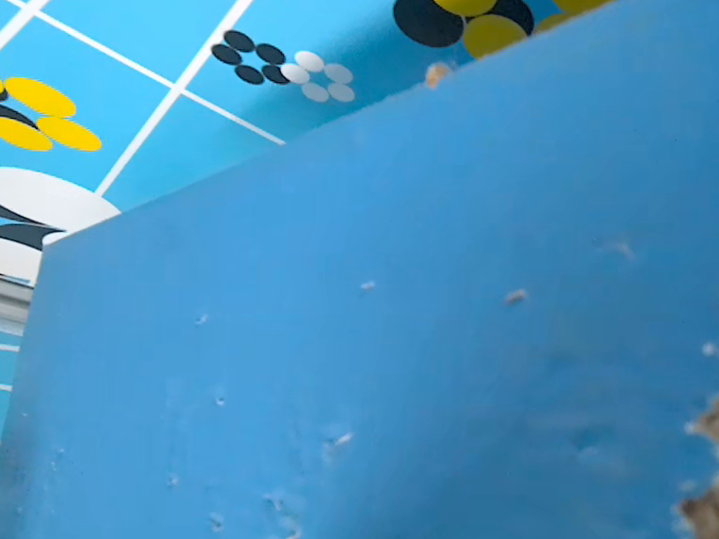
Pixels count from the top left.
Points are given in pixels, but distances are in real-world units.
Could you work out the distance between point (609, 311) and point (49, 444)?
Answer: 0.216 m
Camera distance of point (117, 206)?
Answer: 0.566 m
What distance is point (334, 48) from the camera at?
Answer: 0.353 m
